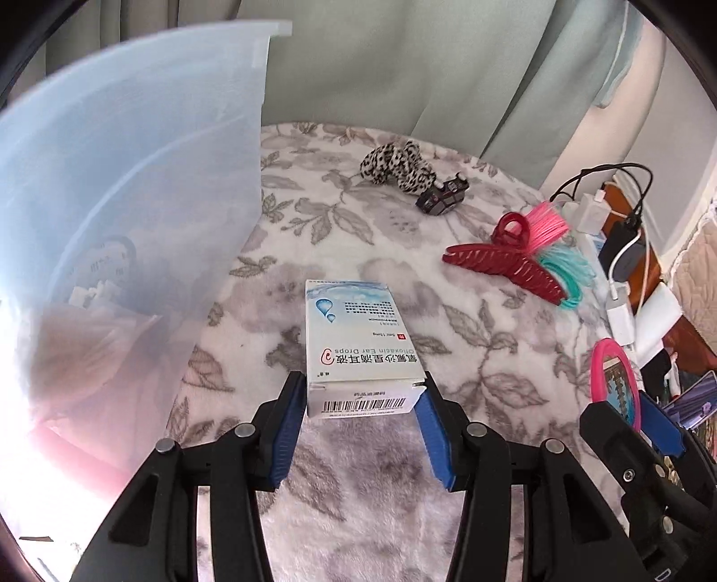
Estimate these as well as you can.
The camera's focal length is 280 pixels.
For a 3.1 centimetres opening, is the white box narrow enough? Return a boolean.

false

